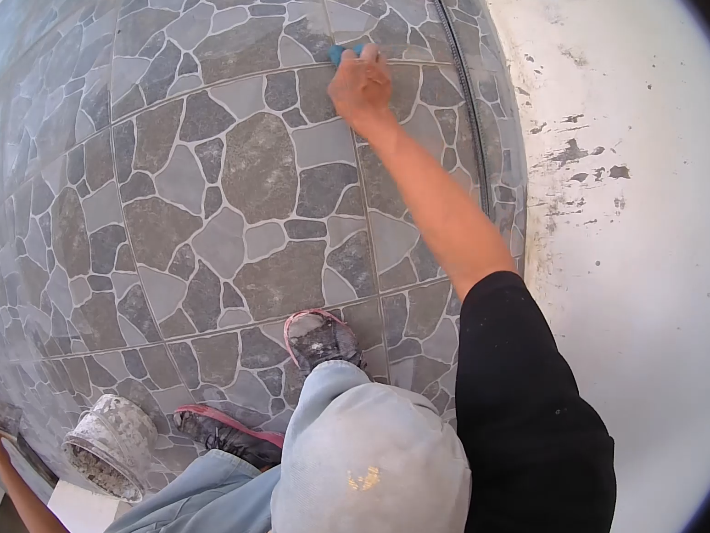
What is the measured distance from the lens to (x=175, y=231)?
15.08 inches

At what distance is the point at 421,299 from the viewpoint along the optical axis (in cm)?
51.6

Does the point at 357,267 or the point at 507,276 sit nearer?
the point at 507,276

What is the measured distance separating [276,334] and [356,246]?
0.658 ft

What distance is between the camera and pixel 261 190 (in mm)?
402

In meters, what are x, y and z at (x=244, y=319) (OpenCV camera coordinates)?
(-0.185, 0.090, 0.447)

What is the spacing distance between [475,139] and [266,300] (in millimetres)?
472

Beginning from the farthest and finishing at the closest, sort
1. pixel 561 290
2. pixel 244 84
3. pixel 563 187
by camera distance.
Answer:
1. pixel 561 290
2. pixel 563 187
3. pixel 244 84

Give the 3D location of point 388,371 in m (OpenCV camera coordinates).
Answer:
(0.070, 0.211, 0.544)

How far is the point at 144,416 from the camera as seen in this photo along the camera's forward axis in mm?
429

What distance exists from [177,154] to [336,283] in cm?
33.7

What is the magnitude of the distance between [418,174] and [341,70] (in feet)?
0.606

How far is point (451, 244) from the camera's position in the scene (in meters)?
0.285

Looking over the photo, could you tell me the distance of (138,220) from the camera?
361mm

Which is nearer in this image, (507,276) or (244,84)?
(507,276)

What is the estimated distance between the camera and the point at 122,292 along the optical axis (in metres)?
0.377

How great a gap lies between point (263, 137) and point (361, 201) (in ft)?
0.606

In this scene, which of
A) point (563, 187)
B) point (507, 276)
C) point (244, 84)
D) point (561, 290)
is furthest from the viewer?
point (561, 290)

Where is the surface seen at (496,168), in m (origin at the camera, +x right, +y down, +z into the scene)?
(0.283, -0.193, 0.490)

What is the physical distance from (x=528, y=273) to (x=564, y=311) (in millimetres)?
128

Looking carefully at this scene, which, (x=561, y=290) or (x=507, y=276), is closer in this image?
(x=507, y=276)

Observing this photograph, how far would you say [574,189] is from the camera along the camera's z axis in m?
0.386

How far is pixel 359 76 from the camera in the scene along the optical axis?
313 millimetres
